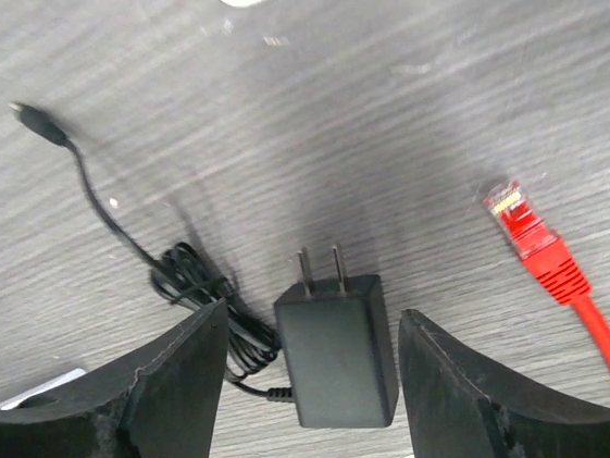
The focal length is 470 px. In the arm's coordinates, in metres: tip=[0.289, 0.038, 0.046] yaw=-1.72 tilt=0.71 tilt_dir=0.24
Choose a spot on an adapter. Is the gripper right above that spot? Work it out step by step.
Adapter: pixel (337, 347)
Spot straight below the gripper: (318, 305)
Error right in the picture ≈ 0.007 m
Error up in the picture ≈ -0.014 m
Picture right, in the arm's axes = (cos(yaw), sin(yaw)) = (cos(-1.72), sin(-1.72)) = (-0.149, -0.989)
Picture up, in the arm's axes = (-sin(yaw), cos(yaw)) = (0.989, -0.149)
Move = error right × picture right + error up × picture up = 0.007 × (-0.149, -0.989) + (-0.014) × (0.989, -0.149) = (-0.015, -0.005) m
New position = tip + move = (0.289, 0.038) + (-0.015, -0.005) = (0.274, 0.033) m
Distance to move = √((-0.015)² + (-0.005)²) = 0.016 m
Lined up (within 0.02 m)? 0.016 < 0.02, so yes
